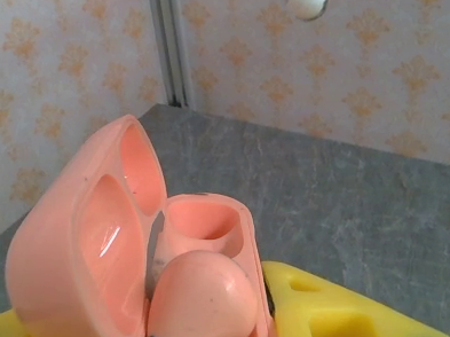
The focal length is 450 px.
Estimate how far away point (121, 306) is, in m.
0.062
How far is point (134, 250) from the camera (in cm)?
7.1
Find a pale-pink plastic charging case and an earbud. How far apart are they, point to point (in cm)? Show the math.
Pale-pink plastic charging case: pixel (76, 260), depth ≈ 5.1 cm
Earbud: pixel (203, 312), depth ≈ 5.9 cm
Difference across the image ≈ 1.7 cm
Depth difference = 5.9 − 5.1 = 0.8 cm
Distance = √(difference across the image² + depth difference²) = √(1.7² + 0.8²) = 1.9 cm
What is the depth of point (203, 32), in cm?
78.2
